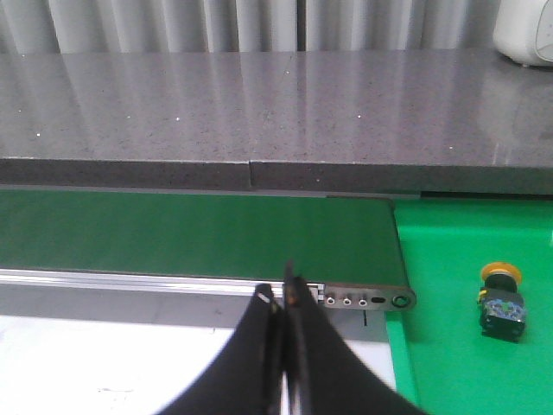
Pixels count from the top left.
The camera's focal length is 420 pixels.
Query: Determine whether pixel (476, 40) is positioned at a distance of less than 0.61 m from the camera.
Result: No.
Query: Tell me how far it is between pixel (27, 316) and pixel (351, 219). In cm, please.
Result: 36.9 cm.
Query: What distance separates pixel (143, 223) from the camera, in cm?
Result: 48.4 cm.
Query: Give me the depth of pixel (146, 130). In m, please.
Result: 0.665 m.
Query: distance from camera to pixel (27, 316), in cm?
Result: 46.5 cm.
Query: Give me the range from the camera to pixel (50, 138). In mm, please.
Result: 645 mm.
